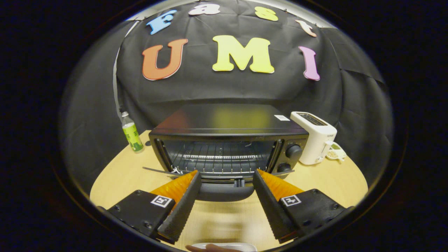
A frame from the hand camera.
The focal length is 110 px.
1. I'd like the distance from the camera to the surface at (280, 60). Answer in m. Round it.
approximately 0.50 meters
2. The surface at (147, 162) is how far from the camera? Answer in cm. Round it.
approximately 34 centimeters
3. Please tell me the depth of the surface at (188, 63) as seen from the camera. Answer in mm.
approximately 492 millimeters
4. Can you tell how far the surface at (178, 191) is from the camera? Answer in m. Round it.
approximately 0.09 meters
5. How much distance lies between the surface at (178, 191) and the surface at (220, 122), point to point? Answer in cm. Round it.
approximately 17 centimeters
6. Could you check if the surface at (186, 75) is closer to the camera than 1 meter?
yes
